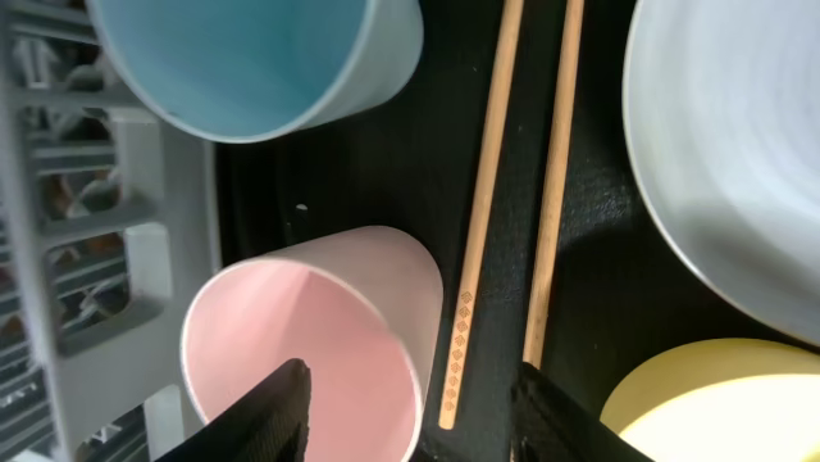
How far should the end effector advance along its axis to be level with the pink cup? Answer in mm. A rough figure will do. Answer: 24 millimeters.
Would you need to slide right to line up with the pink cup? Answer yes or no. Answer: No.
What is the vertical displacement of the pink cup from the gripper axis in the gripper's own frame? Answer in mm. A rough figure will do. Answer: 12 millimeters up.
